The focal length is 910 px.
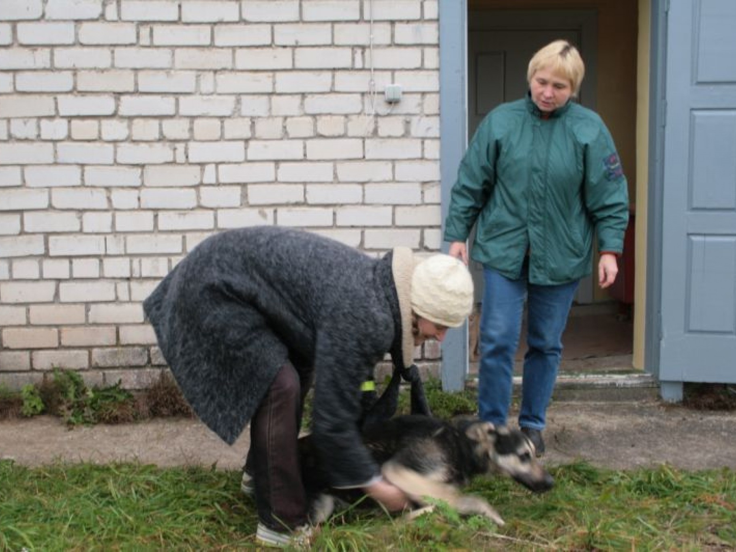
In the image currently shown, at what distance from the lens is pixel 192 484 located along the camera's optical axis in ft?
13.9

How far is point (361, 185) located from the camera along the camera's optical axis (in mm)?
5875

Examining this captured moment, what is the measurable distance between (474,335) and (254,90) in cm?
260

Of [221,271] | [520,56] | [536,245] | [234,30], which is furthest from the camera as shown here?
[520,56]

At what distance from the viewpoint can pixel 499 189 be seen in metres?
4.60

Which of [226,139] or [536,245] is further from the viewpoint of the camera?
[226,139]

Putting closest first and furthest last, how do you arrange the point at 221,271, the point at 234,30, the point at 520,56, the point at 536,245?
the point at 221,271 → the point at 536,245 → the point at 234,30 → the point at 520,56

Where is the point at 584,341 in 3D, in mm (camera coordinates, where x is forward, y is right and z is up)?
(7856, 1859, -560)

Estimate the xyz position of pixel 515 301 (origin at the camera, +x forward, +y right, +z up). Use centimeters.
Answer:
(462, 75, -13)

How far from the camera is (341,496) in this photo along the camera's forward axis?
3758 mm

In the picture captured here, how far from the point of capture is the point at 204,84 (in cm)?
575

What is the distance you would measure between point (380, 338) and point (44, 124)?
357cm

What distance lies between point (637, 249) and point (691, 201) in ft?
1.80

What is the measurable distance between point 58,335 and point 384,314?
136 inches

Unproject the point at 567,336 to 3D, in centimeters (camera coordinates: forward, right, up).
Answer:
(802, 175, -53)

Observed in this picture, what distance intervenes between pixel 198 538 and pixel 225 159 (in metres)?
2.82

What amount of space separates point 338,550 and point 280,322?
88 centimetres

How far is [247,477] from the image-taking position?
161 inches

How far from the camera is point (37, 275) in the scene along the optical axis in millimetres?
5832

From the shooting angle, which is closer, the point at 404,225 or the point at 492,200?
the point at 492,200

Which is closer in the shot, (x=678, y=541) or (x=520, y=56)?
(x=678, y=541)

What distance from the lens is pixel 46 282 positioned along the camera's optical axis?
5.84 m

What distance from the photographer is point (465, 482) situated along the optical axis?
3.80 metres
